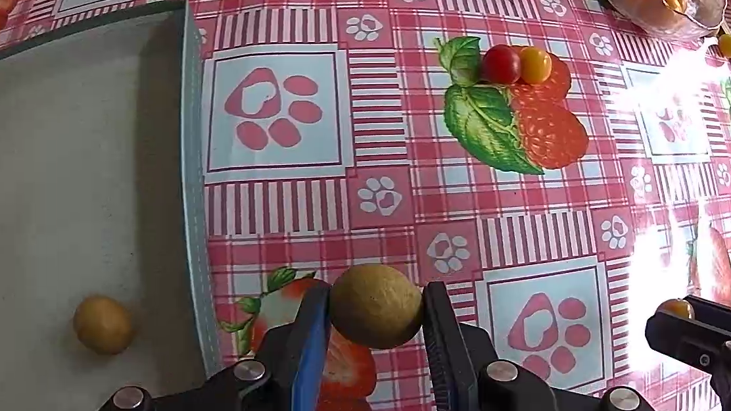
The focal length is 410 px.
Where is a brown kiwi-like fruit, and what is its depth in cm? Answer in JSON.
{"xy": [374, 305], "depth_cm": 10.4}
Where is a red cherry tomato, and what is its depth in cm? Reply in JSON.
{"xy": [502, 65], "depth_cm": 19.6}
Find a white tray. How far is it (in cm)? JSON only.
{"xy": [49, 189], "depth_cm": 16.2}
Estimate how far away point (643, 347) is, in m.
0.181
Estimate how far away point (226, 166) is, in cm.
18.1
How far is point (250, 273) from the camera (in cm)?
17.1
